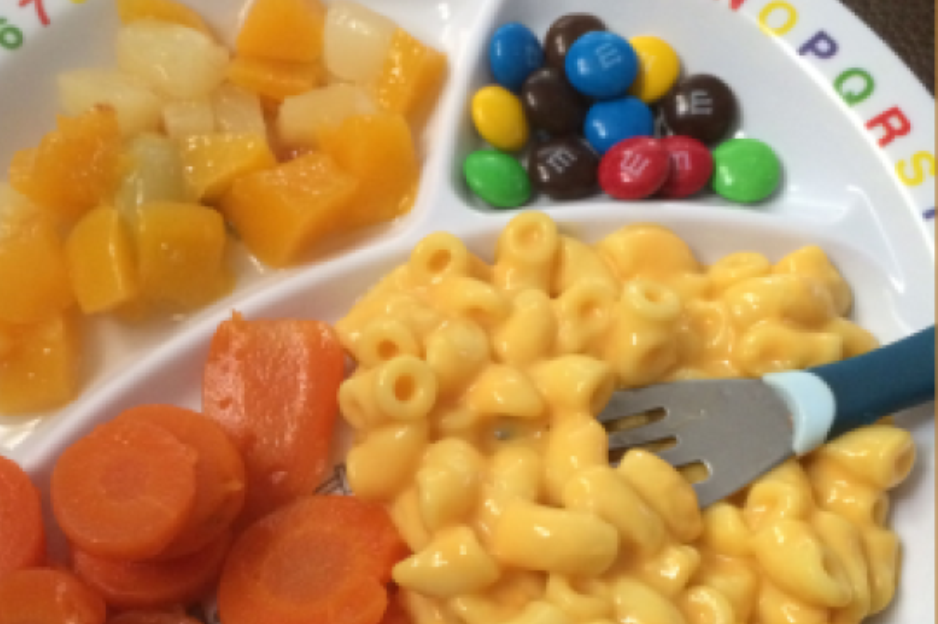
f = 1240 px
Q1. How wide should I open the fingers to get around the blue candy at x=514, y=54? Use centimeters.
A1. 1.3 centimeters

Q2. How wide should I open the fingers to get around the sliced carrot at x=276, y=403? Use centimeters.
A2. 2.4 centimeters

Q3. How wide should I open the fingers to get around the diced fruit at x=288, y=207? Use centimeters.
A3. 1.7 centimeters

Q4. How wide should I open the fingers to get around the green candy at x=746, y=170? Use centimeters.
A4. 1.2 centimeters

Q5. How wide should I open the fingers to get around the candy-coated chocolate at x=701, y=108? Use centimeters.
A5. 1.3 centimeters

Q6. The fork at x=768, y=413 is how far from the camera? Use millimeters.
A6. 209 millimeters

